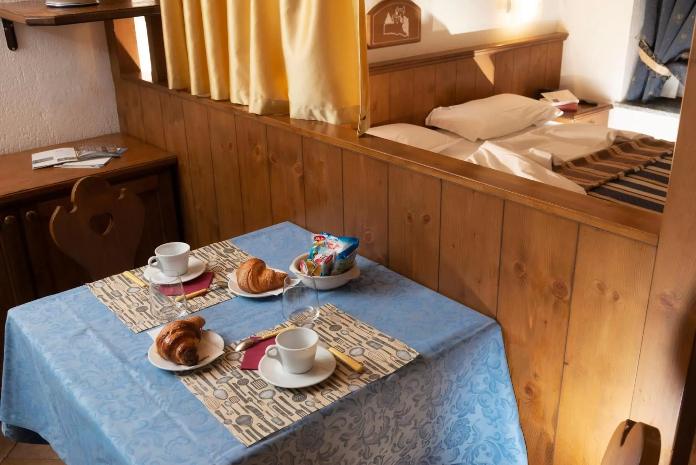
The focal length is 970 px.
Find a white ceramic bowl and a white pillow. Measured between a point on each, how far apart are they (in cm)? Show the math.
White ceramic bowl: at (325, 279), depth ≈ 231.5 cm
White pillow: at (492, 116), depth ≈ 384.6 cm
Difference in the image plane ≈ 84.9 cm
Depth difference = 384.6 - 231.5 = 153.1 cm
Total distance = sqrt(difference in the image plane^2 + depth difference^2) = sqrt(84.9^2 + 153.1^2) = 175.1 cm
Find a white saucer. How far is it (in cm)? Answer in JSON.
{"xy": [298, 380], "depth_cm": 202.0}
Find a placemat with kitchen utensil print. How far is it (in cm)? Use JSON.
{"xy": [293, 406], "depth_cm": 197.7}
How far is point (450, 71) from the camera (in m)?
4.077
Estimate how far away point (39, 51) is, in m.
3.183
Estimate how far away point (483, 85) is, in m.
4.281
